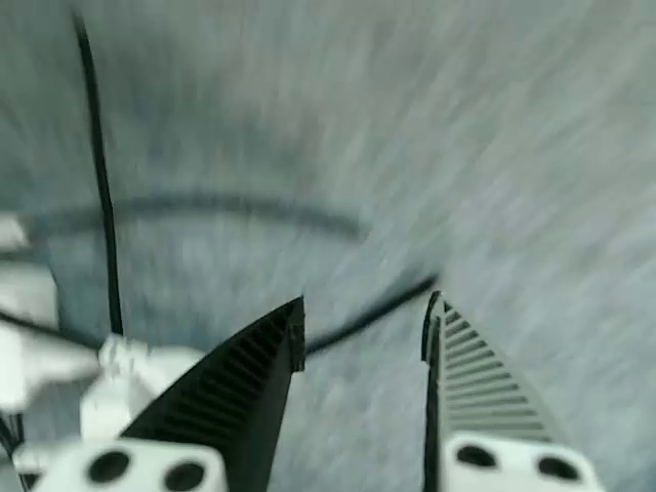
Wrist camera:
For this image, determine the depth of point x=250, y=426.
Approximately 8.8 centimeters.
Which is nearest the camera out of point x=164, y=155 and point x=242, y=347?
Point x=242, y=347.
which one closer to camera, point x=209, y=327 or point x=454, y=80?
Point x=454, y=80.
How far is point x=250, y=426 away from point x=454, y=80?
Approximately 12.5 centimeters.
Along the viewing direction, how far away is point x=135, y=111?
Approximately 16.6 centimeters.
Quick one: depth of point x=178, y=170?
Approximately 16.9 centimeters.
